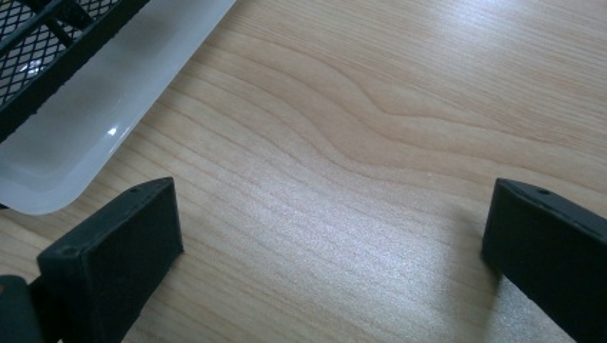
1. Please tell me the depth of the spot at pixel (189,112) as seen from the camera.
Close to 12.3 cm.
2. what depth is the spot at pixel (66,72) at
Its depth is about 10.8 cm.
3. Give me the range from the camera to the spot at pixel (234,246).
10.4 cm or so.
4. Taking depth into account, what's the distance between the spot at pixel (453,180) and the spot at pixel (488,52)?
approx 6.4 cm
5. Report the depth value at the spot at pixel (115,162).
Depth: 11.7 cm.
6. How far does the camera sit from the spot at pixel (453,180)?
Approximately 10.9 cm.
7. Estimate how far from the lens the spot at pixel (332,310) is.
9.5 cm from the camera.
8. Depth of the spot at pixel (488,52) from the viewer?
Close to 13.1 cm.
